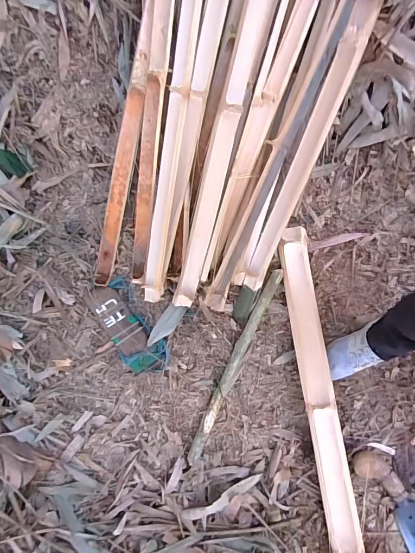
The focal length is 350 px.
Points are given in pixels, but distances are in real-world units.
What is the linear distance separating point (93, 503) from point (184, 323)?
0.55 meters

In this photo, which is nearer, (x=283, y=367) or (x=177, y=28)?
(x=177, y=28)

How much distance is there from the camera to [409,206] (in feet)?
2.96

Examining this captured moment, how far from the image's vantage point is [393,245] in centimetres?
93.0

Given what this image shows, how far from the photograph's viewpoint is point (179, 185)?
86.2cm

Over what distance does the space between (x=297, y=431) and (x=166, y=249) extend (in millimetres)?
603

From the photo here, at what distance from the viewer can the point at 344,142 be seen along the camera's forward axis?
2.937 ft

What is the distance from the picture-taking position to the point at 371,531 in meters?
0.85

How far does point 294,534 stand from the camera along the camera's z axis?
0.87 meters

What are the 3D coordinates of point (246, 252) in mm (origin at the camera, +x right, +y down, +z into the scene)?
(97, -57, 890)

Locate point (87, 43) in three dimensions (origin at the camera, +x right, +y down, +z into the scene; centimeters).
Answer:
(-29.3, -56.6, 91.0)

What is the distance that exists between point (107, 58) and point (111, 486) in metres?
1.11

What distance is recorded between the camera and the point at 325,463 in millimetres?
824

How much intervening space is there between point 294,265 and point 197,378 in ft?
1.31

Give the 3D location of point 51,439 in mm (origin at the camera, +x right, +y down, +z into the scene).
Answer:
(-427, 452, 943)

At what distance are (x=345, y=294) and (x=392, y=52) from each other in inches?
21.89

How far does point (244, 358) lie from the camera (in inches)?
37.20

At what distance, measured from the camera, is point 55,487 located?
92.4cm

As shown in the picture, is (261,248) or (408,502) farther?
(408,502)

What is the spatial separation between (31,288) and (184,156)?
1.713 ft

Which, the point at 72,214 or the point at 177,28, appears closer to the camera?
the point at 177,28
